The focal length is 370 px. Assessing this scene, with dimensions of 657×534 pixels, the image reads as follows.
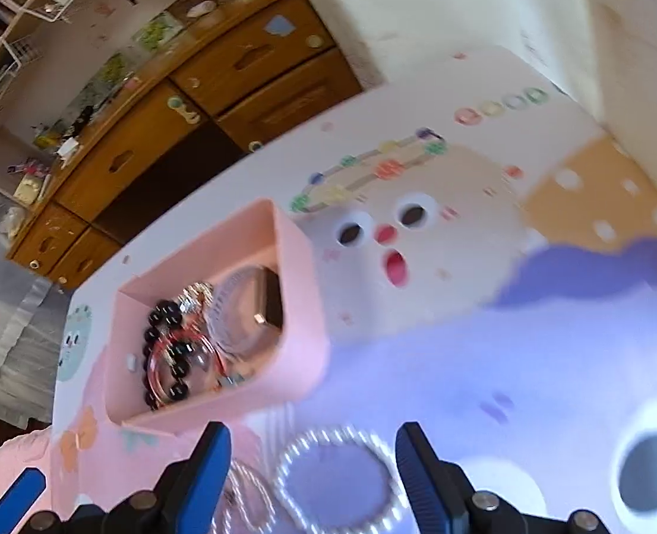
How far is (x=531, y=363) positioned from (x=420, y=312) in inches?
2.66

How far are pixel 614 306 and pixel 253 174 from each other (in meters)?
0.315

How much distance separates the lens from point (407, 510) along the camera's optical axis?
14.4 cm

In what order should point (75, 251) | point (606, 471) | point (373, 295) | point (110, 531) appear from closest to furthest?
point (110, 531), point (606, 471), point (373, 295), point (75, 251)

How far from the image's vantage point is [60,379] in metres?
0.383

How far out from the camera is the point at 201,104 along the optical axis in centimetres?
73.9

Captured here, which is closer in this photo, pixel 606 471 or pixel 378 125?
pixel 606 471

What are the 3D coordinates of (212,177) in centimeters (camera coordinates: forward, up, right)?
(94.9, 25.6, -31.1)

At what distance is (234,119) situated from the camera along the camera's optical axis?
0.792m

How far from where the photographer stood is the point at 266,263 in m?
0.271

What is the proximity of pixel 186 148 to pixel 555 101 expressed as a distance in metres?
0.832

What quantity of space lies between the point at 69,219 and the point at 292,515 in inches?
41.22

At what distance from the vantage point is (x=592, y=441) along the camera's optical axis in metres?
0.120

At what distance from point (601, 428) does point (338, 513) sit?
0.142m

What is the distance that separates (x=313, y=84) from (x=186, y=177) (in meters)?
0.418

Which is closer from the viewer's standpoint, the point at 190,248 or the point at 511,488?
the point at 511,488

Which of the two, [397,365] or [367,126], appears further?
[367,126]

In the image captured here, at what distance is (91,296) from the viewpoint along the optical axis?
1.401 feet

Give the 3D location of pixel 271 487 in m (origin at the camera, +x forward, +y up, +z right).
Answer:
(0.182, -0.128, -0.033)

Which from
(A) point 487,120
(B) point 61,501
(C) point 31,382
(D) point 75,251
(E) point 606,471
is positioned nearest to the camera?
(E) point 606,471

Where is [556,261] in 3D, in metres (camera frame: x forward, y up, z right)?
(0.171, 0.009, 0.125)

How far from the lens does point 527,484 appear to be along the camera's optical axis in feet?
0.411

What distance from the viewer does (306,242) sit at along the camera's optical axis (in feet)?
0.828
